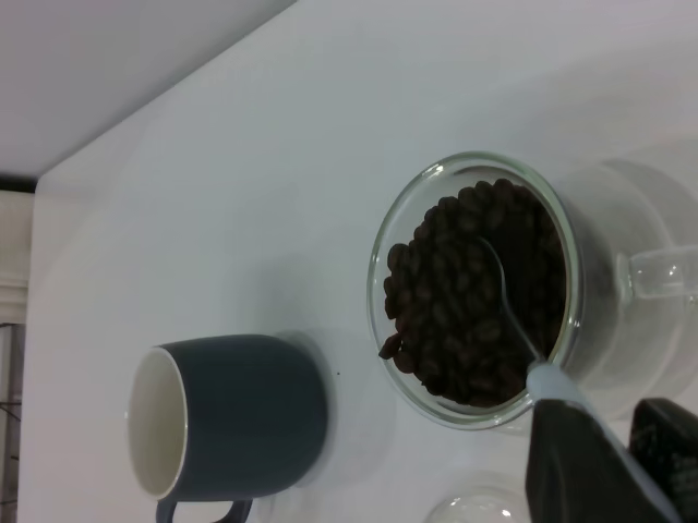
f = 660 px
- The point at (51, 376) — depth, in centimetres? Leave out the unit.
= 77.1
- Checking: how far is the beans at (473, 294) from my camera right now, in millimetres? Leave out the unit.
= 222
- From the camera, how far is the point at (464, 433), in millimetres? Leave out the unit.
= 305
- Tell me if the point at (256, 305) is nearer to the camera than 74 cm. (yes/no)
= yes
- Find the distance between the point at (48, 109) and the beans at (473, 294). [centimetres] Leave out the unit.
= 57.2
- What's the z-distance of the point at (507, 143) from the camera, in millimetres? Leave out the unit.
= 300
